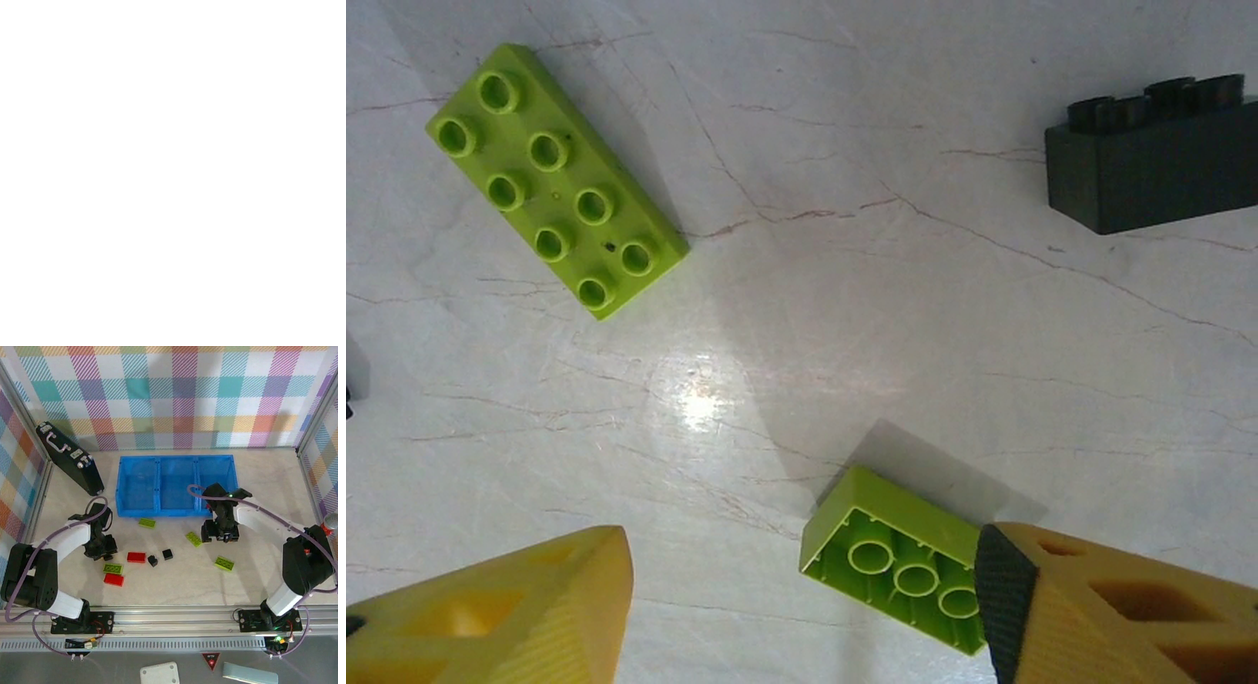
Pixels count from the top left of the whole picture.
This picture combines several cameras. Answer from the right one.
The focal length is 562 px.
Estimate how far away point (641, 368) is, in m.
0.169
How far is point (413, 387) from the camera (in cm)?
18.0
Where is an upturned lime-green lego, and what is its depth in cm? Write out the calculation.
Pixel: (895, 559)
Edge pixels: (882, 612), (935, 504)
Size in pixels = √((935 - 882)² + (612 - 504)²) = 120 px
Real size ≈ 3.6 cm
Depth = focal length · real size / size in pixels = 562 · 3.6 / 120 = 16.9 cm
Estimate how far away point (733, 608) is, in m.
0.208
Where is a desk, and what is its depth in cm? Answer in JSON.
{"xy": [817, 285], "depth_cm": 15.4}
